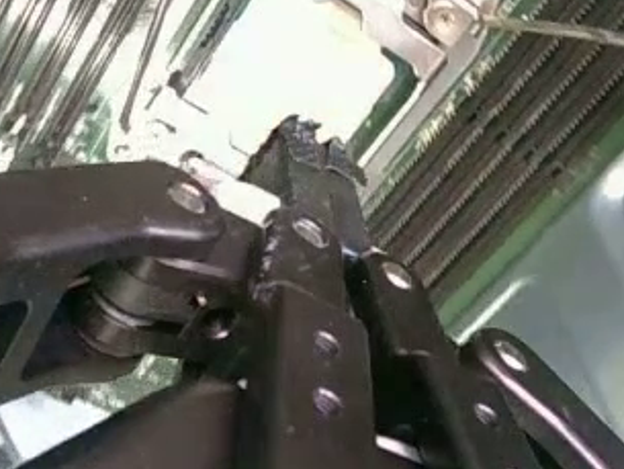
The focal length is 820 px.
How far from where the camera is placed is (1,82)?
0.711ft

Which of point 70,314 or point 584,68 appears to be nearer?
point 70,314

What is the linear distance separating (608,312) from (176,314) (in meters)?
0.139

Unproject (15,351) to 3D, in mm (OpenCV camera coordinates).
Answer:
(-34, 14, 92)

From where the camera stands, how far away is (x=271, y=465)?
0.070m

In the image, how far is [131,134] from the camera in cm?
22.7

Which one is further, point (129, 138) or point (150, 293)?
point (129, 138)

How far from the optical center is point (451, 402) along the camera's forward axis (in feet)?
0.311

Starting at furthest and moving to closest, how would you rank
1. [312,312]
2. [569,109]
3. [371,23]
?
[569,109] → [371,23] → [312,312]

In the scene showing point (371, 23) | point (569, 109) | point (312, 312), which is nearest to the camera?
point (312, 312)

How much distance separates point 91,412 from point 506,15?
0.661ft

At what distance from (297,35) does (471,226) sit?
8.0 cm

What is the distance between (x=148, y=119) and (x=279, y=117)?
37 millimetres

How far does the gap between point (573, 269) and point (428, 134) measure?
5.5cm

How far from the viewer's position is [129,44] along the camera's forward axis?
0.705ft

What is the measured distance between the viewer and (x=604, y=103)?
0.229 metres

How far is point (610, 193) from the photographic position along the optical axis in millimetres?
238

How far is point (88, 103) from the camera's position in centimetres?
22.4

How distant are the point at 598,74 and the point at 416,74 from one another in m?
0.050

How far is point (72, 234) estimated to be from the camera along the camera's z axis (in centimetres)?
9.1

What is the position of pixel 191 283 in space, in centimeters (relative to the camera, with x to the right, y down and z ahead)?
(-1.6, 0.7, 10.8)

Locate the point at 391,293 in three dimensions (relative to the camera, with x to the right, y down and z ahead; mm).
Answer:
(12, 9, 122)
